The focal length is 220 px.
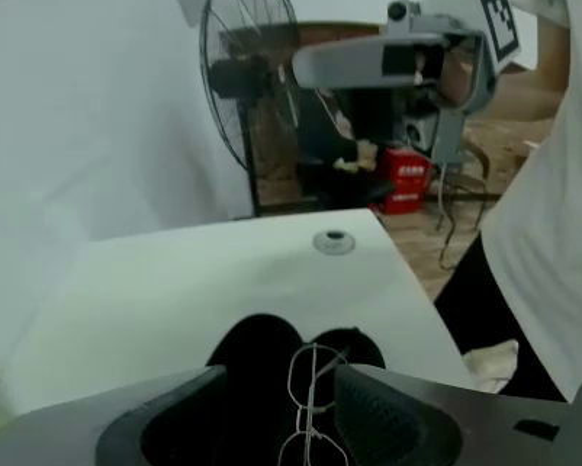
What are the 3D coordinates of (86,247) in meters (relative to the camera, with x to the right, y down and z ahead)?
(-0.436, 0.019, 0.361)

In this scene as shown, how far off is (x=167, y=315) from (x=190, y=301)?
0.108 ft

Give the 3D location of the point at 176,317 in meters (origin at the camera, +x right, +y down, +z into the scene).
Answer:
(-0.133, 0.096, 0.222)

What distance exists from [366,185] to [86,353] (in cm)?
130.0

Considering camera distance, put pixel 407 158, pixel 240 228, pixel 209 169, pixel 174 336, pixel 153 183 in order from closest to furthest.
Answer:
pixel 174 336 → pixel 240 228 → pixel 153 183 → pixel 209 169 → pixel 407 158

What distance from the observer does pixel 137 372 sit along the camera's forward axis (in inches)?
6.51

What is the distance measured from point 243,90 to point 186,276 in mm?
714

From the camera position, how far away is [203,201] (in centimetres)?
114.0

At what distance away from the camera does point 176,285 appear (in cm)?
26.4

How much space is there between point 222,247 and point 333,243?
16.6 cm

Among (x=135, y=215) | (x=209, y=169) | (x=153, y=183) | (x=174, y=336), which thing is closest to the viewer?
(x=174, y=336)

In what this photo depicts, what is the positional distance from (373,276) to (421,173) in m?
1.917

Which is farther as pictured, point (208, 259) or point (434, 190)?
point (434, 190)

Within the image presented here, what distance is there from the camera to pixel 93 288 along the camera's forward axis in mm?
261

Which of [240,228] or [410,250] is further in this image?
[410,250]

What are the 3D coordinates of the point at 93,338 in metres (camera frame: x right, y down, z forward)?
(-0.244, 0.125, 0.191)

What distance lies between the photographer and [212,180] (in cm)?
131.0

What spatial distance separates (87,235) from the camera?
37.8 cm

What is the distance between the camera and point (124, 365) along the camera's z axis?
17.0cm

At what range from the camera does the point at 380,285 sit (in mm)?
250

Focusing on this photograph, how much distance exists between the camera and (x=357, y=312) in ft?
0.722

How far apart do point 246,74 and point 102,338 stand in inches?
33.14

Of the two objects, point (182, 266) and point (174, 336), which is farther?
point (182, 266)
